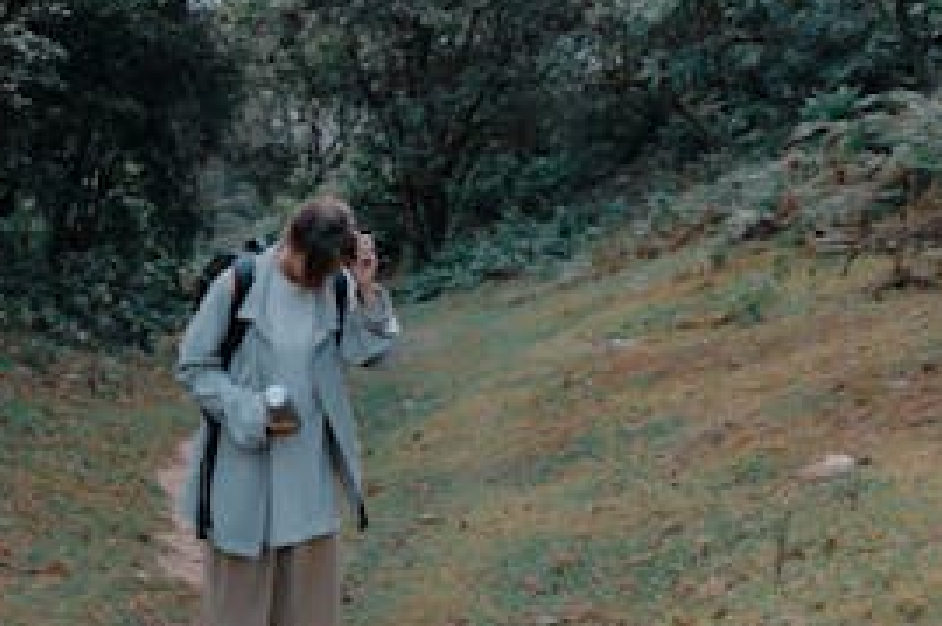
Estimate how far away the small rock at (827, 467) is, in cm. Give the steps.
Edge pixels: (799, 472), (861, 459)
Physical span ≈ 30.7 cm
Span in the image = √((861 − 799)² + (472 − 459)²) = 63 px
Focal length ≈ 1680 px
Distance = focal length × physical span / span in the image = 1680 × 30.7 / 63 = 818.7 cm
